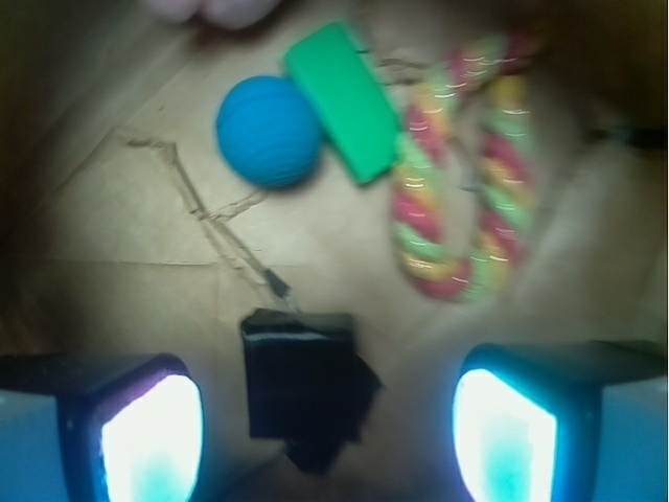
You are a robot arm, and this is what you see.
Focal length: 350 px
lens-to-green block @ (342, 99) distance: 140 mm
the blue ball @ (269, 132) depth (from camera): 126 mm
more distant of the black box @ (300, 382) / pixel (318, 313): Pixel (318, 313)
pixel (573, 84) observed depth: 141 mm
